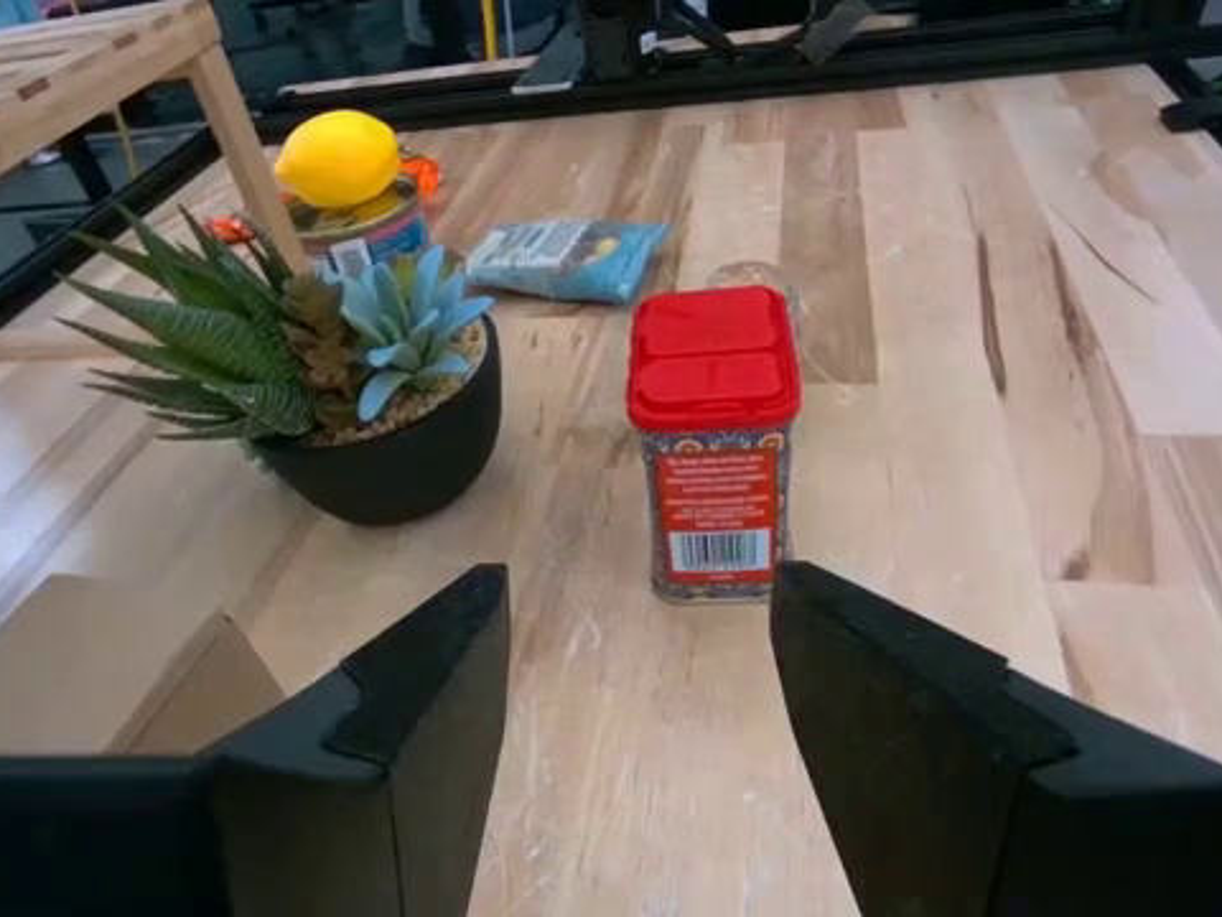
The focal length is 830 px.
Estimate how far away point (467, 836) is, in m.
0.084
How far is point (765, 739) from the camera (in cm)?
23.7
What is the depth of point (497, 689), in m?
0.097
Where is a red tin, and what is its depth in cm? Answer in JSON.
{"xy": [714, 439], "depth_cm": 22.7}
